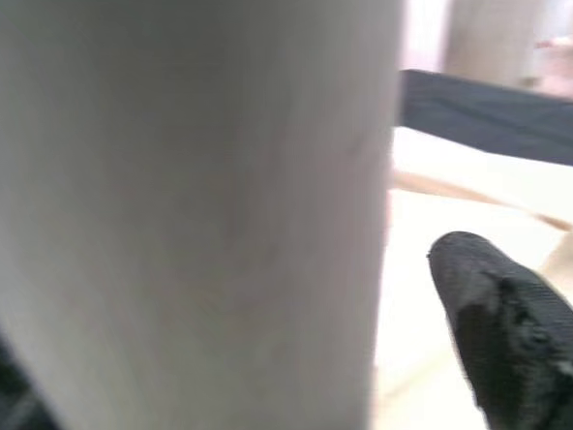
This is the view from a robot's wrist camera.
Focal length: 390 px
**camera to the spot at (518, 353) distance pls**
About 6.2 cm from the camera.

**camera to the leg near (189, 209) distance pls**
About 3.8 cm from the camera.

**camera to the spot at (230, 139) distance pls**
About 3.6 cm from the camera.

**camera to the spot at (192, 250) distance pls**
About 4.0 cm from the camera.

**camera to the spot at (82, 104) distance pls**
About 3.4 cm from the camera.

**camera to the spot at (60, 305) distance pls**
About 4.2 cm from the camera.

